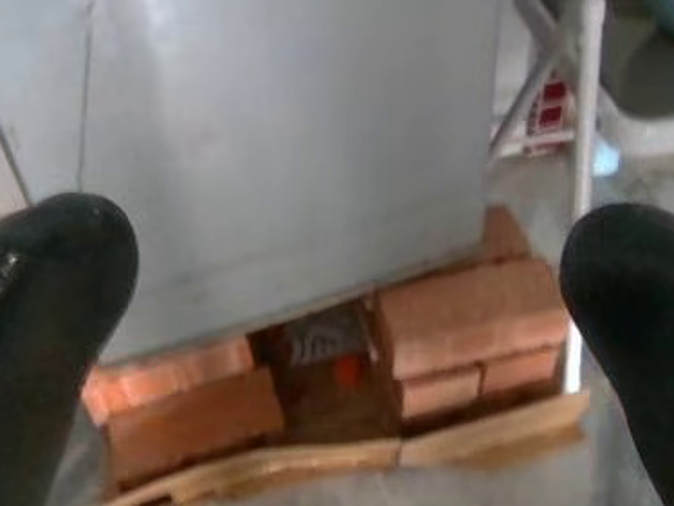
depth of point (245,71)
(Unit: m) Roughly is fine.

Approx. 0.62 m.

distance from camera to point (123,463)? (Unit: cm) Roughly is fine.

Approx. 87 cm.

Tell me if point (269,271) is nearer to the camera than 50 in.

Yes.

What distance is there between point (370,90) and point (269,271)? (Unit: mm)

Approx. 231 mm.

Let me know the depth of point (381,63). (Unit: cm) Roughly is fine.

Approx. 67 cm.

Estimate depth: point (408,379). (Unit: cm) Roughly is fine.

Approx. 85 cm.

